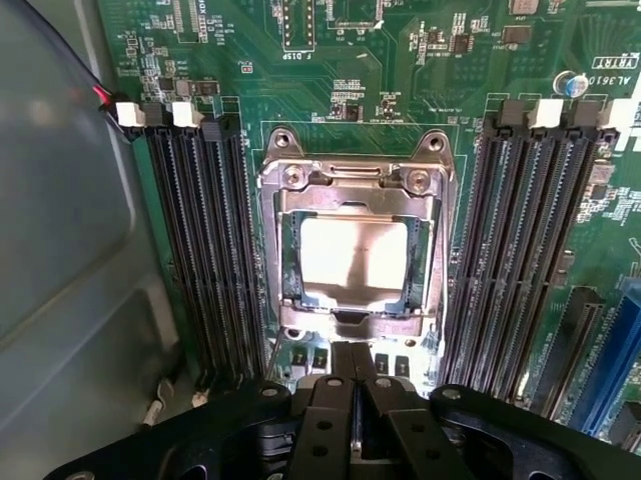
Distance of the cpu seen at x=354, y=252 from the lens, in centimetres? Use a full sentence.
Measured from the camera, the cpu seen at x=354, y=252 is 16.1 cm away.
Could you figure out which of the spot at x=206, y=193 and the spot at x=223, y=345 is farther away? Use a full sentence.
Between the spot at x=206, y=193 and the spot at x=223, y=345, the greater distance from the camera belongs to the spot at x=223, y=345.
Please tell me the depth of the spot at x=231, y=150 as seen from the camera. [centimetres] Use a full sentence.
Measured from the camera, the spot at x=231, y=150 is 15.3 cm away.
